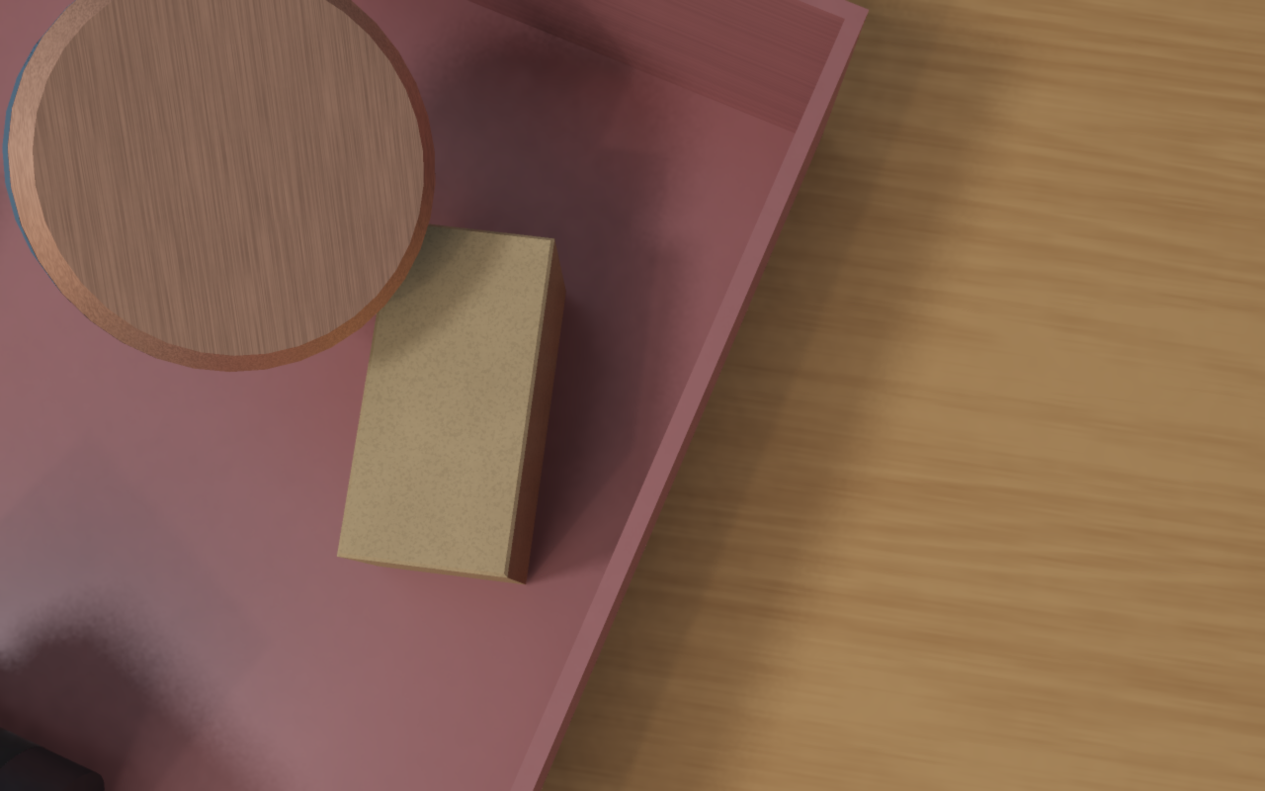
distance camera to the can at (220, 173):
260 millimetres
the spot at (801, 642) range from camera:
342 millimetres
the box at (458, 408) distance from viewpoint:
300 millimetres
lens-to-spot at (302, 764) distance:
335 millimetres
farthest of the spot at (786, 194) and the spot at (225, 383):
The spot at (225, 383)
